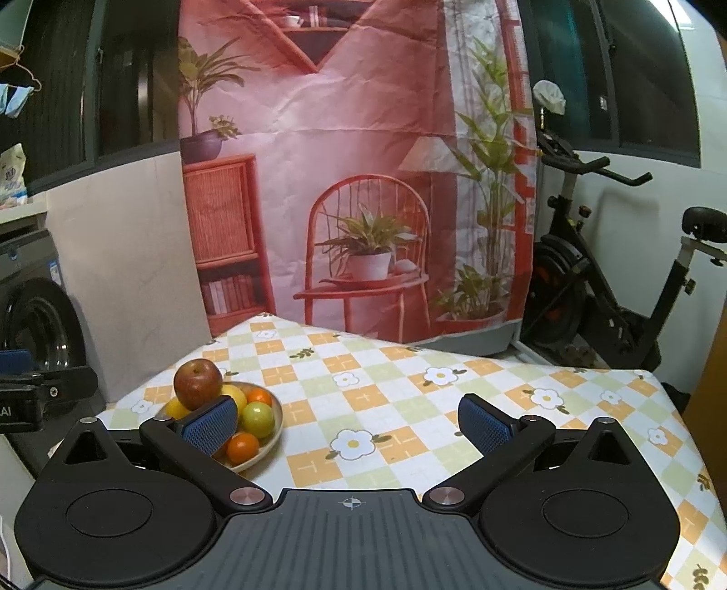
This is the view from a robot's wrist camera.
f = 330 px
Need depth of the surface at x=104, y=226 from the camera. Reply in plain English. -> About 101.6 centimetres.
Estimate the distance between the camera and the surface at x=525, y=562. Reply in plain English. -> Around 3.7 centimetres.
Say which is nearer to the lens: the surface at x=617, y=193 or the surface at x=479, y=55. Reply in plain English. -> The surface at x=479, y=55 is closer.
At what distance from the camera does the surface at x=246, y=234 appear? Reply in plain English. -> Around 91.7 centimetres.
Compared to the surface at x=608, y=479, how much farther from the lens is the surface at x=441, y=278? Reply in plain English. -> by 111.8 centimetres
